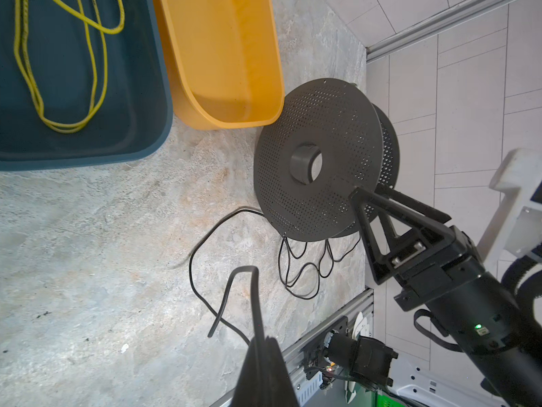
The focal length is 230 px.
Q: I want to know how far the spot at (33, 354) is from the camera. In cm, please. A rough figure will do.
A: Estimated at 18 centimetres.
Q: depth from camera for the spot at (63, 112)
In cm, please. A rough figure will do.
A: The camera is 20 centimetres from the spot at (63, 112).
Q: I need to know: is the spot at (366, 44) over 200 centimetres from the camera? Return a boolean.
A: false
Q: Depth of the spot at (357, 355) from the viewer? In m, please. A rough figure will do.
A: The depth is 0.48 metres.
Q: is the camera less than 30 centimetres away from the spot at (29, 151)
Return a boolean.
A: true
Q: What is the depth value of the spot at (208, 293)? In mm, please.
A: Around 315 millimetres.
